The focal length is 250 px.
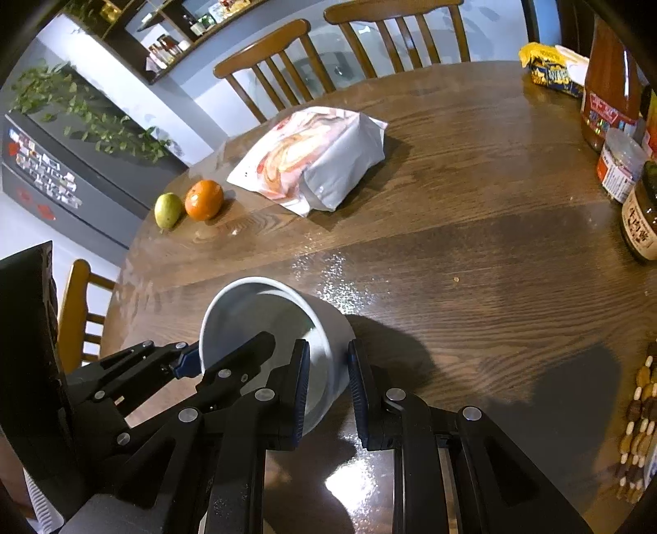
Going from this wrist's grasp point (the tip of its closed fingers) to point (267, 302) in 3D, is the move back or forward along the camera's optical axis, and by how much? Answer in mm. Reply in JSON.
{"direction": "forward", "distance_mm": 21}

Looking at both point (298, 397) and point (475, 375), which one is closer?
point (298, 397)

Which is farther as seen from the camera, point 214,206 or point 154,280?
point 154,280

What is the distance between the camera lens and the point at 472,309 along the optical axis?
153 mm

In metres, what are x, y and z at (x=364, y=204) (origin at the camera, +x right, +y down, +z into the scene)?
(0.036, -0.071, 0.227)

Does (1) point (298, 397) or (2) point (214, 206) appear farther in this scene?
(2) point (214, 206)

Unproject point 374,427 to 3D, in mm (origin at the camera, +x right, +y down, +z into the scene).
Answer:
(14, 44, 66)

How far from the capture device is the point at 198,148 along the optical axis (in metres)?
1.125

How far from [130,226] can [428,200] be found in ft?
4.703

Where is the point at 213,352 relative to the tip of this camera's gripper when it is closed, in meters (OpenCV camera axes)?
(-0.071, 0.007, 0.012)

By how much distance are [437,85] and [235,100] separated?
1.197 meters

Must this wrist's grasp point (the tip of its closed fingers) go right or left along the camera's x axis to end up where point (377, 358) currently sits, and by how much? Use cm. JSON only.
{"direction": "right", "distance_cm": 3.5}

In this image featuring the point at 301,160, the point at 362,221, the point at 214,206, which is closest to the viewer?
the point at 301,160

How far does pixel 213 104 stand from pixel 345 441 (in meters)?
1.514

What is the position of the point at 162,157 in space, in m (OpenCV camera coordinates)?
(-0.913, -0.691, 1.075)

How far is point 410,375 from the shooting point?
0.156 metres

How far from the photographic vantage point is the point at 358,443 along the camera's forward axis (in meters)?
0.151

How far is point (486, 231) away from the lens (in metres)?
0.166

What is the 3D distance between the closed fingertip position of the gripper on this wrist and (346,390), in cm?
5.9

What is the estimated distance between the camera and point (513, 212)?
0.522 feet

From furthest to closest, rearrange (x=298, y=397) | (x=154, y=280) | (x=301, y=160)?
(x=154, y=280), (x=301, y=160), (x=298, y=397)

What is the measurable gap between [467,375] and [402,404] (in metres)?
0.097

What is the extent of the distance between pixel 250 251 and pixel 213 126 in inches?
52.05

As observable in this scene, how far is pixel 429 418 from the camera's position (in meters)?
0.064

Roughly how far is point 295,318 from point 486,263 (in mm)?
142

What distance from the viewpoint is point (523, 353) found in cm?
12.5

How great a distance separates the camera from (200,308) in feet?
0.908
